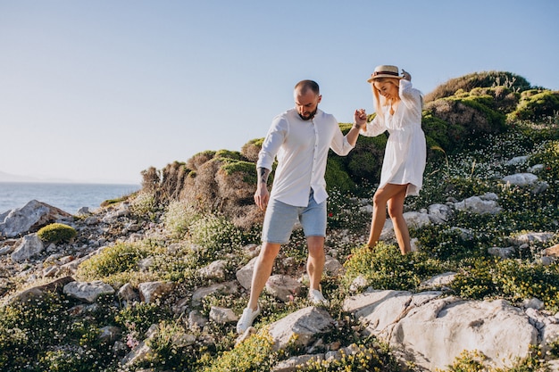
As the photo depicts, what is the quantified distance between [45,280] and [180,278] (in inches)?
93.8

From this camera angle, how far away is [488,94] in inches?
588

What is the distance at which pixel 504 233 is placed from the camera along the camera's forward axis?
22.0 ft

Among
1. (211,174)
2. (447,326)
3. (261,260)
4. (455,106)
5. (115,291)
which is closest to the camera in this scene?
(447,326)

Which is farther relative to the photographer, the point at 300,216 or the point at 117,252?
the point at 117,252

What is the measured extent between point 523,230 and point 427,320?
3545 mm

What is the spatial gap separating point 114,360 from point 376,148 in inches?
284

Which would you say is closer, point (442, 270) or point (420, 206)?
point (442, 270)

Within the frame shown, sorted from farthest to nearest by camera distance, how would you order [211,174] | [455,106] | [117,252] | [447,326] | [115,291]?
[455,106] > [211,174] > [117,252] > [115,291] > [447,326]

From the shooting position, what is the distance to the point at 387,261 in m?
5.38

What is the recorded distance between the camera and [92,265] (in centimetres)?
755

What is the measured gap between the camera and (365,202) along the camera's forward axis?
8609 mm

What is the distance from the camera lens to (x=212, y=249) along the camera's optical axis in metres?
7.48

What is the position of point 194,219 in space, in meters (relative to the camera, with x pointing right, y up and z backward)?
(-1.85, -0.72, -8.97)

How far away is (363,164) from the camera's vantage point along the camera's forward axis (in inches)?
381

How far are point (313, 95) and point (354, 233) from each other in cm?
365

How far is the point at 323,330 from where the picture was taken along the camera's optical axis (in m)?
4.52

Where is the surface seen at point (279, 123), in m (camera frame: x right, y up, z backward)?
(0.00, 0.70, -4.62)

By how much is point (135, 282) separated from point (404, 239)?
4021mm

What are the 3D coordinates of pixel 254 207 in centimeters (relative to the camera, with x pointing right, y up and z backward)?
(-50, -42, -808)

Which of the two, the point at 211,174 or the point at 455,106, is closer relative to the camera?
the point at 211,174

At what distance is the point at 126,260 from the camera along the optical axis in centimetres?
769

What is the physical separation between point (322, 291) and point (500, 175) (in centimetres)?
579
